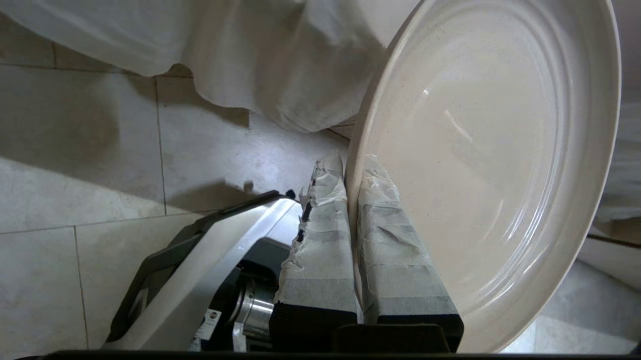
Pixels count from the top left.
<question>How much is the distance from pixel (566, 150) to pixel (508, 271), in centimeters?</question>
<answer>approx. 8.0 cm</answer>
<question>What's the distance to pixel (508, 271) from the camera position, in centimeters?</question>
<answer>approx. 19.5 cm</answer>
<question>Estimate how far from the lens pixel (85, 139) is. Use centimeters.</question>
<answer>approx. 68.3 cm</answer>
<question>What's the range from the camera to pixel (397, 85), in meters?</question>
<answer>approx. 0.147 m</answer>
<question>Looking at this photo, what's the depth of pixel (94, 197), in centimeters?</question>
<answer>approx. 70.4 cm</answer>
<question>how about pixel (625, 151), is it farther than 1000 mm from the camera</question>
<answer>nope</answer>
